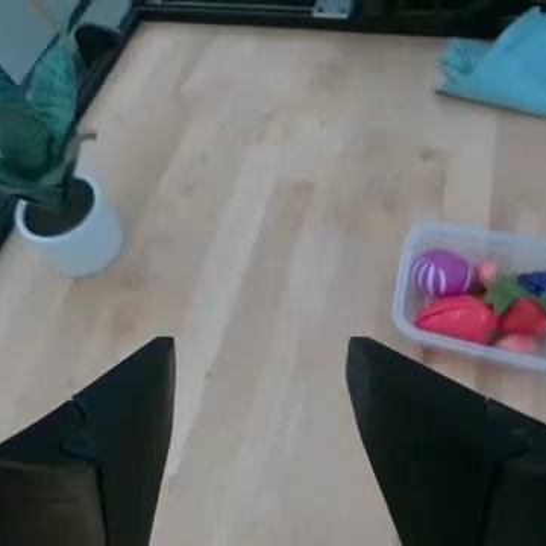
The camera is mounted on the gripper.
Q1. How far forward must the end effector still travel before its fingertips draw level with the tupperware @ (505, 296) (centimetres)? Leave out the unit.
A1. 29.9

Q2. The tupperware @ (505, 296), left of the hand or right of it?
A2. right

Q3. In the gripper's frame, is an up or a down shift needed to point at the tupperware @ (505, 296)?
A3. down

